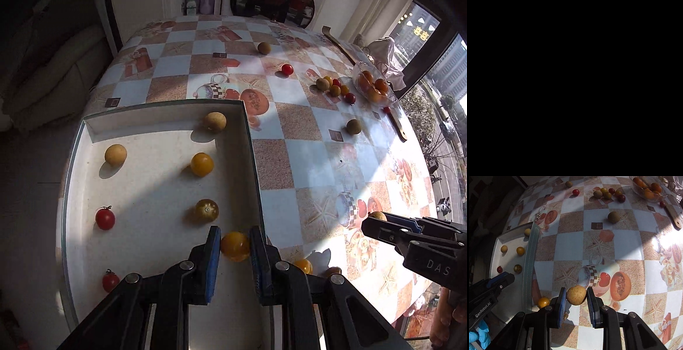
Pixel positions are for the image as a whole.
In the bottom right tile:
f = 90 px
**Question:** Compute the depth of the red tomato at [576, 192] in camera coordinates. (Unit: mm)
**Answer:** 221 millimeters

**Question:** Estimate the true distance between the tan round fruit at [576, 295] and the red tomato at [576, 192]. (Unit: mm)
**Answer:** 274 millimeters

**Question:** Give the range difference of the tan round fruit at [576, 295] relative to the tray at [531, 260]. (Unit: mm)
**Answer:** -95 millimeters

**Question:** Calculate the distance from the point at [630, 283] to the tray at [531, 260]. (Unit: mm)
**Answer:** 218 millimeters

